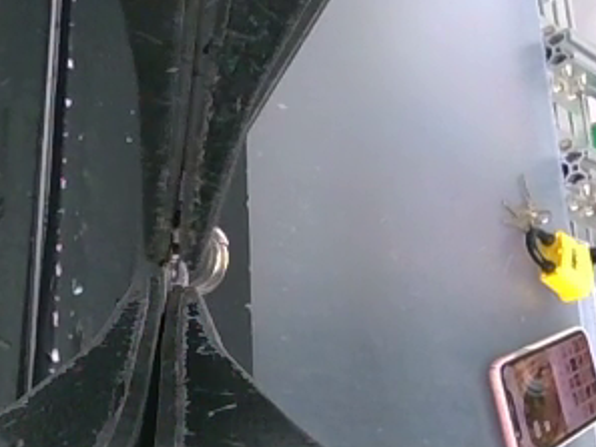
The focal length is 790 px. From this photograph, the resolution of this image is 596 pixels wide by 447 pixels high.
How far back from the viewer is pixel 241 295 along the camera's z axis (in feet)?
1.38

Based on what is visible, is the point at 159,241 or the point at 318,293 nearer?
the point at 159,241

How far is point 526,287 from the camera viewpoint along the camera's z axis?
2.117 ft

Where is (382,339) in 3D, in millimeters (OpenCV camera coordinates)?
(51, 72, 501)

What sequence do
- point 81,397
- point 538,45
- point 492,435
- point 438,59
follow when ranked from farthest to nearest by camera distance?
point 538,45
point 438,59
point 492,435
point 81,397

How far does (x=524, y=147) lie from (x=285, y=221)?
0.32 metres

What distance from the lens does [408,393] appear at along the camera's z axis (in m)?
0.51

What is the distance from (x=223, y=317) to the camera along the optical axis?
40.8 cm

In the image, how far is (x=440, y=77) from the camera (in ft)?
2.04

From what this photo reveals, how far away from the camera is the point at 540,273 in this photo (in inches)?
26.20

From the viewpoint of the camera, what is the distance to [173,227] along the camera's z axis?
0.15m

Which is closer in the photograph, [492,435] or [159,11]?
[159,11]

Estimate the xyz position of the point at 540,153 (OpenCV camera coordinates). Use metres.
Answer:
(0.211, -0.062, 0.720)

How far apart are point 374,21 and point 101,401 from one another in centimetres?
52.0

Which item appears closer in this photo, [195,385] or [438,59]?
[195,385]

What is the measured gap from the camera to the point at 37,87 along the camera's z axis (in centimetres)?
36.2

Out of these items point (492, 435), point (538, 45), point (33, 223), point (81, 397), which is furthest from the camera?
point (538, 45)

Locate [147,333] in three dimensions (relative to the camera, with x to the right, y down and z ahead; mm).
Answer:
(-22, 16, 113)

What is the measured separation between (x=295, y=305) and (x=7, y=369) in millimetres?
178

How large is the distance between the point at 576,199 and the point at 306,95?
1.138ft

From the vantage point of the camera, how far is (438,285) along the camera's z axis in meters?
0.56

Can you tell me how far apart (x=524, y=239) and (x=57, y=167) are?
1.385 ft

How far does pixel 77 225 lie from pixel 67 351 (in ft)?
0.19
